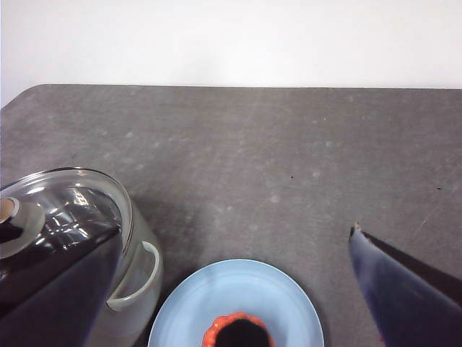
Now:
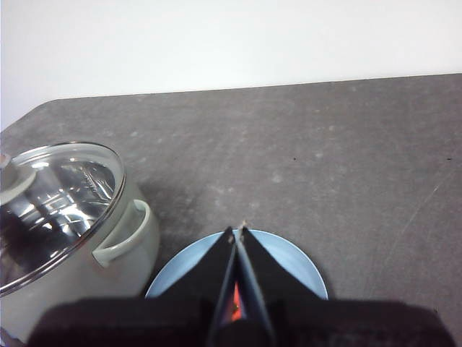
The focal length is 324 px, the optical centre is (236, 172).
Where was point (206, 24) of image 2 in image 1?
[205, 21]
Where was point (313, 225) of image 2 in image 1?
[309, 253]
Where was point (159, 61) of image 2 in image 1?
[154, 53]
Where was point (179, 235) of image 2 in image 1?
[180, 257]
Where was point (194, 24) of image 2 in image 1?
[192, 20]
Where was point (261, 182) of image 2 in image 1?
[259, 201]
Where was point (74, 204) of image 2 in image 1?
[77, 227]
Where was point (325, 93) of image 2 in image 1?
[322, 101]
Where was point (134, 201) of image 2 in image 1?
[143, 243]
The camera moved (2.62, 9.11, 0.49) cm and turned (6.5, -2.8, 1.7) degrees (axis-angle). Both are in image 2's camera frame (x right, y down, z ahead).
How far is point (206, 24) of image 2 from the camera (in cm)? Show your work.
Same point in image 1: (205, 21)
Lens distortion: small
With the camera's turn undone = (205, 21) rotated by (-6.5, 2.8, -1.7) degrees = (218, 65)
Parallax in y = 65 - 24 = 41 px
Pixels from centre = 65 - 172 = -107 px
Depth = (focal length * move down - pixels from centre * move ahead) / parallax = (324 * 9.11 - (-107) * 0.49) / 41 = (2951.64 - (-52.43)) / 41 = 3004.07 / 41 = 73.3 cm
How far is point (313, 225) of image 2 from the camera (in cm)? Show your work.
Same point in image 1: (309, 253)
Lens distortion: small
With the camera's turn undone = (309, 253) rotated by (-6.5, 2.8, -1.7) degrees = (332, 292)
Parallax in y = 292 - 225 = 67 px
Pixels from centre = 292 - 172 = 120 px
Depth = (focal length * move down - pixels from centre * move ahead) / parallax = (324 * 9.11 - 120 * 0.49) / 67 = (2951.64 - 58.8) / 67 = 2892.84 / 67 = 43.2 cm
